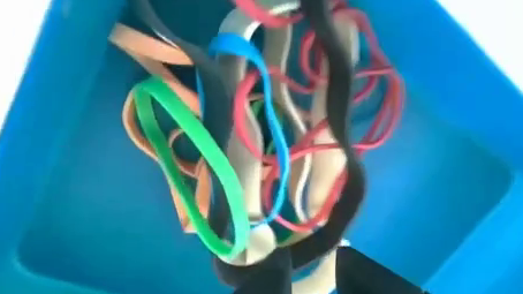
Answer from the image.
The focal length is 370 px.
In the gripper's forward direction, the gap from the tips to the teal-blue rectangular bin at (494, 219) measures 120 mm.
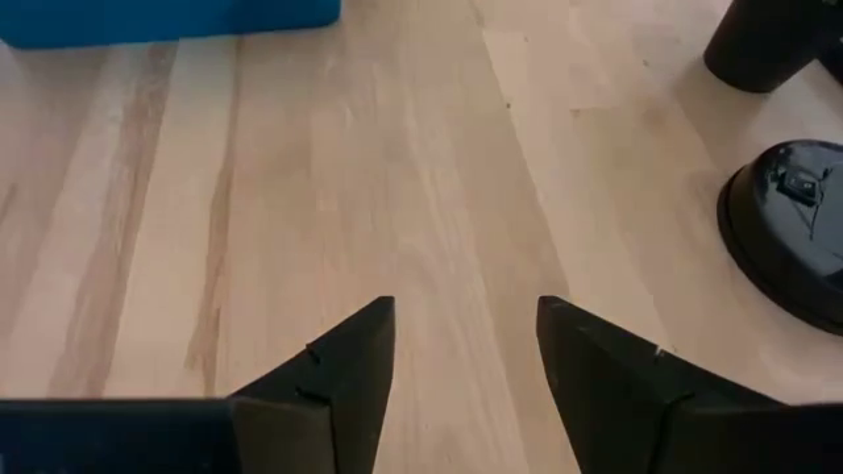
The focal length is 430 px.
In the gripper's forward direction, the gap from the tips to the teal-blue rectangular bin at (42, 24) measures 215 mm.
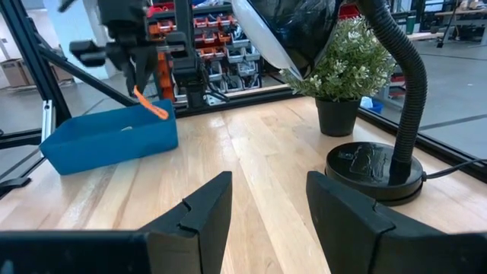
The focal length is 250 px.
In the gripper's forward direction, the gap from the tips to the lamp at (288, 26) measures 142 mm.
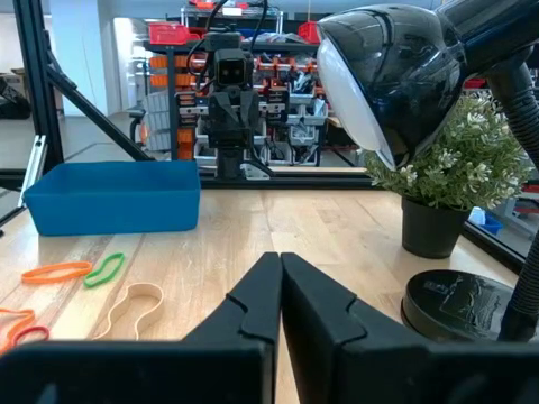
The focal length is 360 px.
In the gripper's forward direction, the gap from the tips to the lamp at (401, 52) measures 169 mm.
